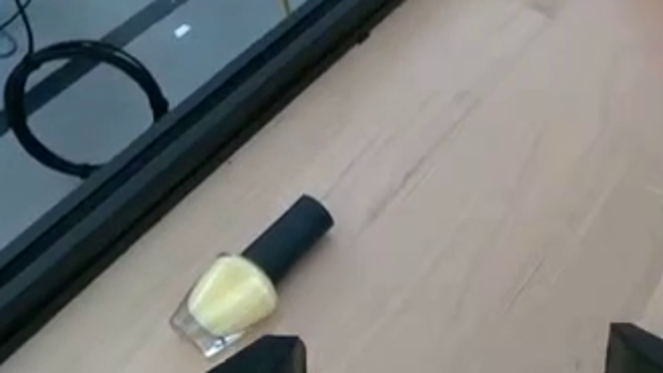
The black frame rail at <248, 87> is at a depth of 0.261 meters.
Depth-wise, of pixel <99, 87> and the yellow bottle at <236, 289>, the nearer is the yellow bottle at <236, 289>.
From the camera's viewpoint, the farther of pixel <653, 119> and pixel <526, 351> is pixel <653, 119>.
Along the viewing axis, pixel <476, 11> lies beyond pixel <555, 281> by 0.088 meters.
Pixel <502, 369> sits 0.195 meters from the camera.
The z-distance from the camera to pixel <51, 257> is 0.220 meters.
